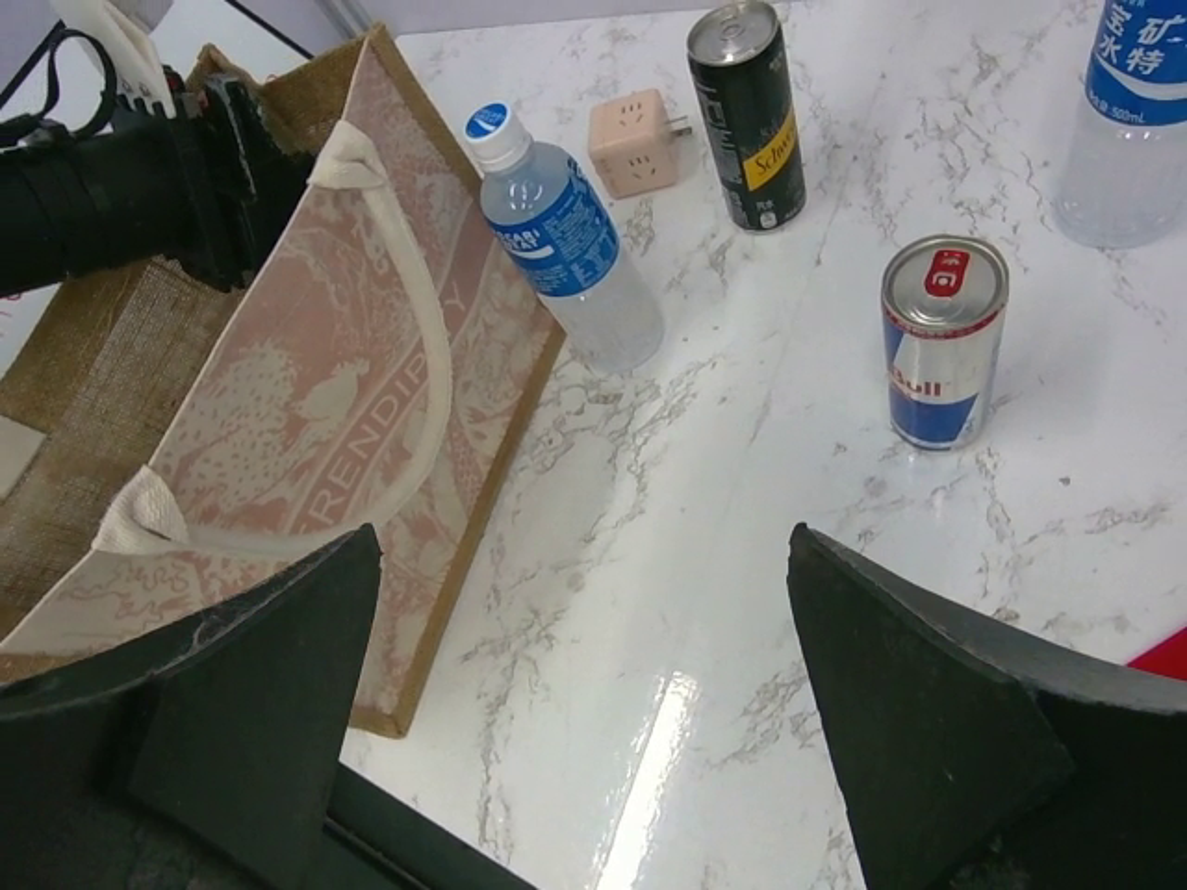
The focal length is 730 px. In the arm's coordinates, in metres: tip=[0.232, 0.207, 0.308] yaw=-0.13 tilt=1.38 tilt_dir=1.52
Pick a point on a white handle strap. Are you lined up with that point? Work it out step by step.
White handle strap: at (141, 523)
Where the gripper would land if lowered vertically: (800, 725)
Error right in the image ≈ -0.206 m
Error up in the image ≈ 0.057 m
Image right, in the arm's axes = (cos(yaw), sin(yaw)) = (cos(-0.13), sin(-0.13)) = (0.992, -0.130)
Image up, in the arm's axes = (-sin(yaw), cos(yaw)) = (0.130, 0.992)
Move = error right · image right + error up · image up = -0.206 · (0.992, -0.130) + 0.057 · (0.130, 0.992) = (-0.197, 0.083) m
Target = tip + move = (0.232, 0.207) + (-0.197, 0.083) = (0.035, 0.290) m
Distance to move = √((-0.197)² + 0.083²) = 0.214 m
Lined up (within 0.02 m)? 0.214 ≥ 0.02, so no
